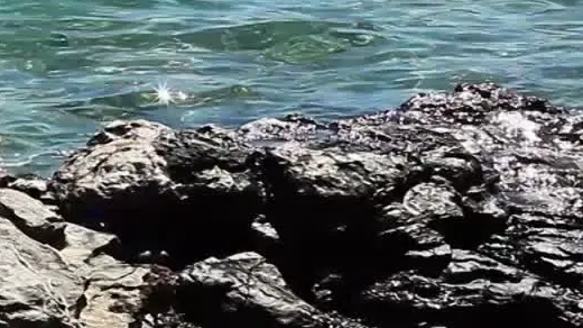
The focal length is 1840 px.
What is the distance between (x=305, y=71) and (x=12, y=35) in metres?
3.07

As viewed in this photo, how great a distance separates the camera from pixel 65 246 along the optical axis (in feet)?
30.1

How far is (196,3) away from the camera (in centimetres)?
1816

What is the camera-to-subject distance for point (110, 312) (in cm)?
841

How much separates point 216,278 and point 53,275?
1139 mm

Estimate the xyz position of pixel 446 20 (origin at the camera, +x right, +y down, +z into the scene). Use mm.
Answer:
(1466, -1356, 17628)

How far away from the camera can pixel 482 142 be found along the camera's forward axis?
38.5ft

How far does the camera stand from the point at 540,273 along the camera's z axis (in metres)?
9.80

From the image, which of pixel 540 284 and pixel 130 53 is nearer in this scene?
pixel 540 284

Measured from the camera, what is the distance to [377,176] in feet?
33.2

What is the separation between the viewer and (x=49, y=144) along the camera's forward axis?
536 inches

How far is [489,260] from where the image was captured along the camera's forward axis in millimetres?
9889

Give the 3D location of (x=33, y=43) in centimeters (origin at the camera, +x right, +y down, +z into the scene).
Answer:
(-237, -111, 1674)

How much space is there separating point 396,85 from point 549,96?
1.24 meters

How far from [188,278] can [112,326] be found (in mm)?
1066

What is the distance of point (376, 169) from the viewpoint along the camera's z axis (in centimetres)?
1019

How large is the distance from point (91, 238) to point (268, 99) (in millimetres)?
5562

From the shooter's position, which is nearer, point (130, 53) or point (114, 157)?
point (114, 157)

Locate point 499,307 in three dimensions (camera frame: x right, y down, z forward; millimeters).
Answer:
(1059, 731, 9538)

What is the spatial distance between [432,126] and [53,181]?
9.71ft
